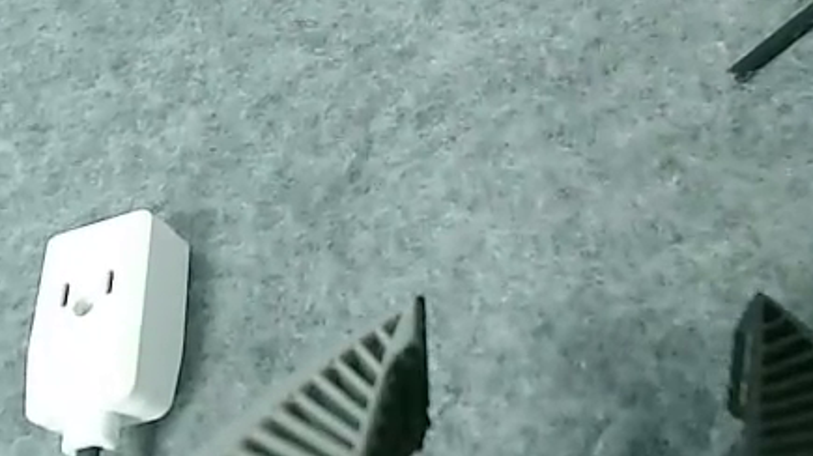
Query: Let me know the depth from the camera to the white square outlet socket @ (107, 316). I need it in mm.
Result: 175mm from the camera.
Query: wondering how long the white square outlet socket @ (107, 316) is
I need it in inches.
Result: I make the white square outlet socket @ (107, 316) about 2.0in.
